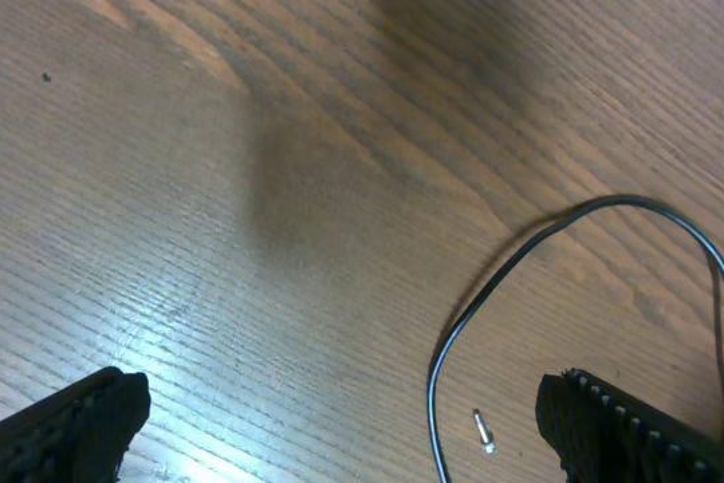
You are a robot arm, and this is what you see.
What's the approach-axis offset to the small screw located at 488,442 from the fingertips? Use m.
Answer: ~0.097 meters
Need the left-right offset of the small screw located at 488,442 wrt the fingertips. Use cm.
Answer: 8.1 centimeters to the right
